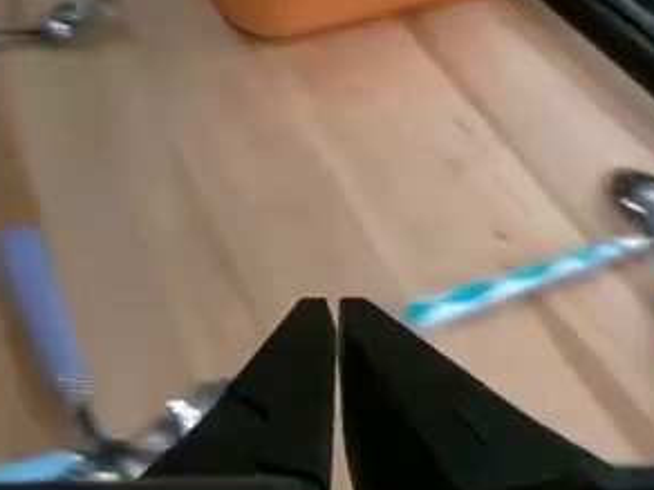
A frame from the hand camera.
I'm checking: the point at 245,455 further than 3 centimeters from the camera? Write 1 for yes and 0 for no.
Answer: 1
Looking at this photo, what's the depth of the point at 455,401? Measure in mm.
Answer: About 73 millimeters
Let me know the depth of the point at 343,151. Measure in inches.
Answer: About 14.0 inches
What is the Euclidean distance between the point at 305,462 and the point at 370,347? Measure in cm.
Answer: About 2.7 centimeters
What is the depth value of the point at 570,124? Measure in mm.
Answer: About 379 millimeters
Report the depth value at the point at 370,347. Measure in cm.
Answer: About 8.6 centimeters
